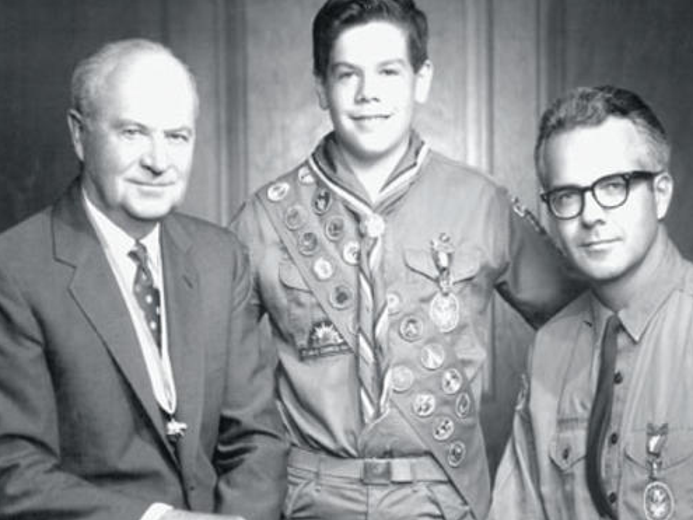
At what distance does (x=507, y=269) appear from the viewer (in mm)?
2794

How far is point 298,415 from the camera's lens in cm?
267

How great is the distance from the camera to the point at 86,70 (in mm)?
2391

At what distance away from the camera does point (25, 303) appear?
2306 millimetres

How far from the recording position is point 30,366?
2.28 m

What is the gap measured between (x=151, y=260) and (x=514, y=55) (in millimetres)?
1269

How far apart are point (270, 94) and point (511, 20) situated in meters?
0.64

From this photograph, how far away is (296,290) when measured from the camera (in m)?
2.73

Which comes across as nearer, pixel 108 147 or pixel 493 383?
pixel 108 147

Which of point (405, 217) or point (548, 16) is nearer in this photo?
point (405, 217)

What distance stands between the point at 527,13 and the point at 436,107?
0.33 meters

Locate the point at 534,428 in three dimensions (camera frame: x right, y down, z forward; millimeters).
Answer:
(363, 325, 2538)

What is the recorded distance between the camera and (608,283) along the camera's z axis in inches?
98.3

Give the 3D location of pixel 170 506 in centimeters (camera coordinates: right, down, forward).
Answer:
(-31, 44, 234)

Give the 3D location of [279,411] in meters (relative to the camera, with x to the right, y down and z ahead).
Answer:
(-0.14, 0.31, 2.67)

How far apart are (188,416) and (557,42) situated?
1475 millimetres

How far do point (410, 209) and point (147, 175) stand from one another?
0.62m

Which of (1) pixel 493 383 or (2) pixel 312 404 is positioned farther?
(1) pixel 493 383

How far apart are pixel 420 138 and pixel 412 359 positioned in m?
0.62

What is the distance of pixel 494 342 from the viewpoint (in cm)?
334

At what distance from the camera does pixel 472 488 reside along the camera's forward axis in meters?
2.68
